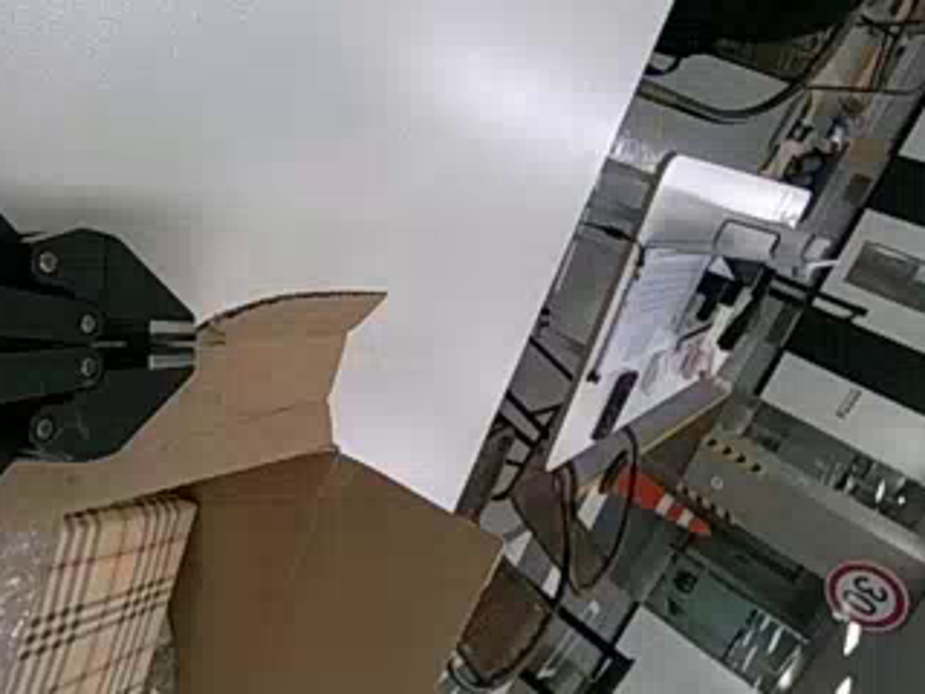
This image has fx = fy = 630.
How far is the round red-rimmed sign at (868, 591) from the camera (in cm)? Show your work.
Real size: about 44.6 cm
Edges: (868, 562), (868, 628)
Size in the image = 628 - 562 = 66 px
Distance = focal length * real size / size in the image = 630 * 44.6 / 66 = 425.7 cm
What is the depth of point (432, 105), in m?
0.336
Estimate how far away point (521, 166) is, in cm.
42.5
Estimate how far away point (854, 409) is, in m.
8.507
